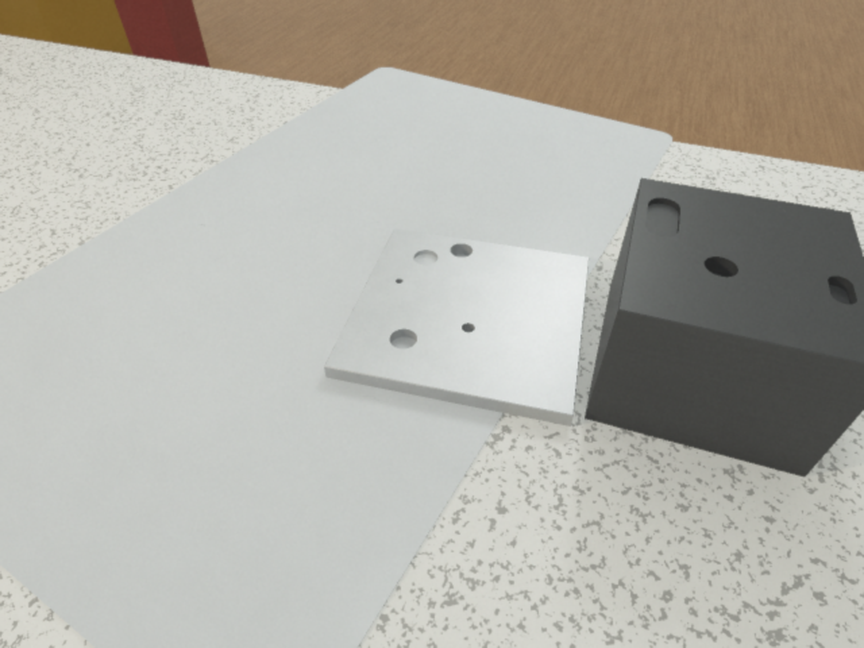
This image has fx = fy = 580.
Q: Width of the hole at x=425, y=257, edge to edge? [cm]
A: 1.5
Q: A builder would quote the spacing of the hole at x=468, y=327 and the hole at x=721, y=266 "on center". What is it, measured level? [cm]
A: 10.8
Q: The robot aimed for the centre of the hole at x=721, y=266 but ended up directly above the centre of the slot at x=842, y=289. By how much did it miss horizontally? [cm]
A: 4.7
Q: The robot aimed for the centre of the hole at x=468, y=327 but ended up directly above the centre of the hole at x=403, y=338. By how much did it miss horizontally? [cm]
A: 3.6
